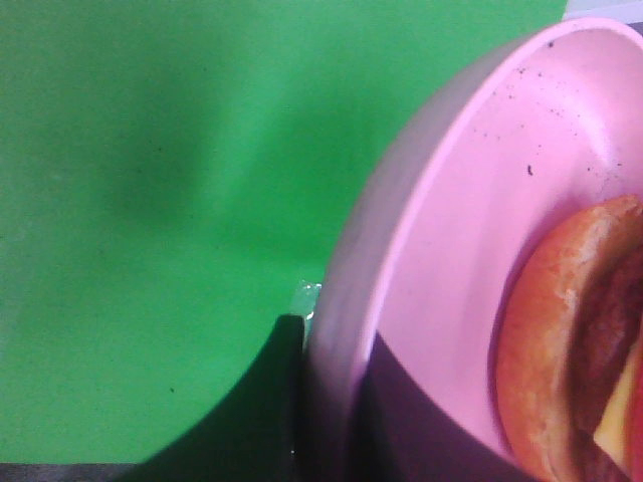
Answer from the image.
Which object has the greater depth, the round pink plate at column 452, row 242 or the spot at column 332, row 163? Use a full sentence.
Seen from the camera, of the round pink plate at column 452, row 242 and the spot at column 332, row 163 the further one is the spot at column 332, row 163.

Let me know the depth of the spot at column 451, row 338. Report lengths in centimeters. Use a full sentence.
From the viewpoint of this photo, the spot at column 451, row 338 is 15.8 cm away.

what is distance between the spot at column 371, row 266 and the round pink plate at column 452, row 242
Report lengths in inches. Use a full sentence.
Taking depth into account, the spot at column 371, row 266 and the round pink plate at column 452, row 242 are 2.5 in apart.

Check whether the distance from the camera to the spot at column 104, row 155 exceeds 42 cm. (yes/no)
No

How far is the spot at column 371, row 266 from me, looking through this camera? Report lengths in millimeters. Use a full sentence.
The spot at column 371, row 266 lies at roughly 96 mm from the camera.

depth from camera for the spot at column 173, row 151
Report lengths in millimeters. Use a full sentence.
The camera sees the spot at column 173, row 151 at a depth of 243 mm.

